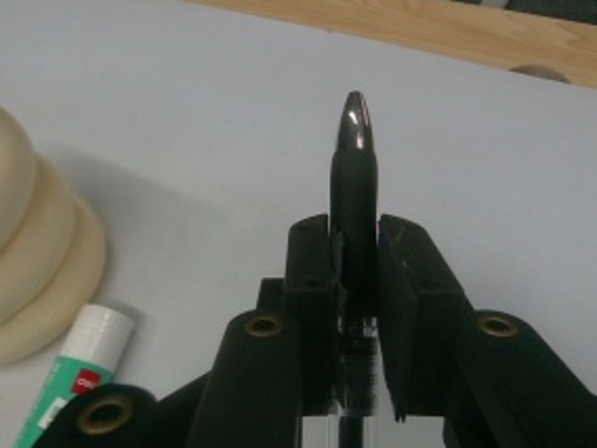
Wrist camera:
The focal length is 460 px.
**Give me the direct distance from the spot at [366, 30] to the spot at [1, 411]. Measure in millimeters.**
Estimated: 351 millimeters.

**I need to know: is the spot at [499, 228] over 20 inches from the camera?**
No.

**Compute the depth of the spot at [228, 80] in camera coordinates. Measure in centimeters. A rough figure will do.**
33 centimeters.

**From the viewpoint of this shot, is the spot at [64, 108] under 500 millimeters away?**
Yes.

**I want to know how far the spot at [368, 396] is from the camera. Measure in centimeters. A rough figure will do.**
Maybe 9 centimeters.

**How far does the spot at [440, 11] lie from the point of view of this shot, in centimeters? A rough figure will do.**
Maybe 37 centimeters.

